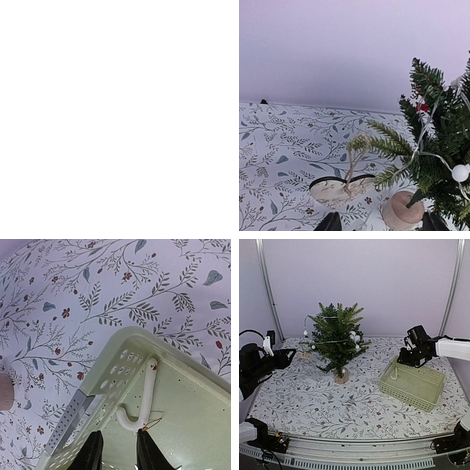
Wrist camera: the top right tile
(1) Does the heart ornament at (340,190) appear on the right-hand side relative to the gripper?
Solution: No.
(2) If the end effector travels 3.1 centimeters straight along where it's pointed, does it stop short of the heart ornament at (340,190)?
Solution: Yes.
